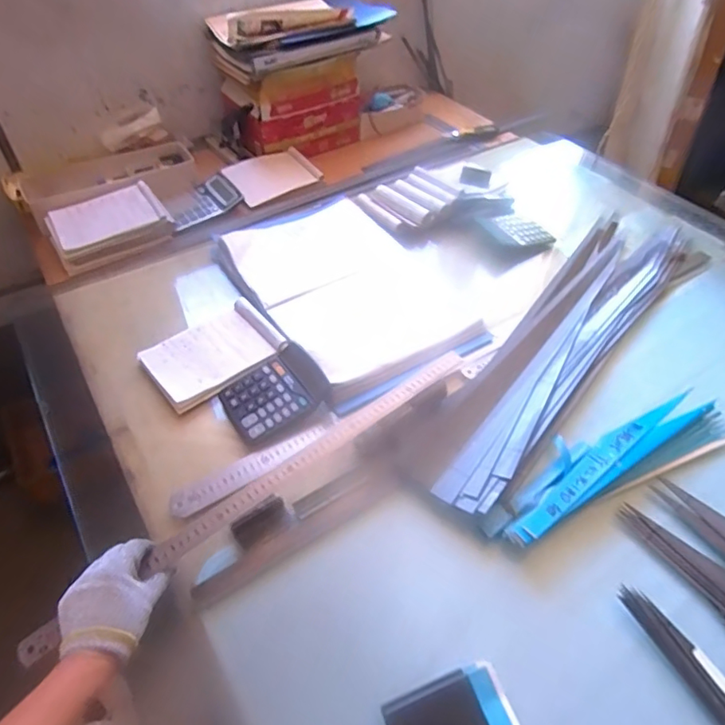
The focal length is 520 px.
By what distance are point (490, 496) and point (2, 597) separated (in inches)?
57.40

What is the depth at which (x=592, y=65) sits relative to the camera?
2.091 m

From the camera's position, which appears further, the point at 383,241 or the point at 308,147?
the point at 308,147

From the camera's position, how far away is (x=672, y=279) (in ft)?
3.359

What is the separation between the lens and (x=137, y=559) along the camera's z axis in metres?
0.563

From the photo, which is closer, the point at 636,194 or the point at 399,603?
the point at 399,603

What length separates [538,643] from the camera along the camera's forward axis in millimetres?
593

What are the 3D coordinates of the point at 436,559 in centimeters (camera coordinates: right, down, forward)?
(9.1, 24.5, 64.7)

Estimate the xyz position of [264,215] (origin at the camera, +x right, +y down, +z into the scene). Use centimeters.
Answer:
(-21.7, -32.4, 115.1)

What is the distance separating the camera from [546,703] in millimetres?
562

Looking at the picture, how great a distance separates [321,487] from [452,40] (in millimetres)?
1788

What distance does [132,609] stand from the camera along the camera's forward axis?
1.737 ft

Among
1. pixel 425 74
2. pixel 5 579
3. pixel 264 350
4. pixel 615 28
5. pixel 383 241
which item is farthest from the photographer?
pixel 615 28

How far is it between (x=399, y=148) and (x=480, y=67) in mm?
797

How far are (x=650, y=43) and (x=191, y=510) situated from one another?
7.772 ft

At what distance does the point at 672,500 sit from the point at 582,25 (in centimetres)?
202.6

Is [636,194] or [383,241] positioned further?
[636,194]

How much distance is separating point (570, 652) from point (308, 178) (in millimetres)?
1087

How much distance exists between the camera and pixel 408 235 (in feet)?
3.619

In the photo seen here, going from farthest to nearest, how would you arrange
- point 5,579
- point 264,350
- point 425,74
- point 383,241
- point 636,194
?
point 425,74 > point 5,579 > point 636,194 > point 383,241 > point 264,350

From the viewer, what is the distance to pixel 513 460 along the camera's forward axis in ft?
2.287

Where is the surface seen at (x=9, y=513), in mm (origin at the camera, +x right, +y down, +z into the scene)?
(-1021, 436, 1507)

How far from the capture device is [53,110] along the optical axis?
3.927 feet
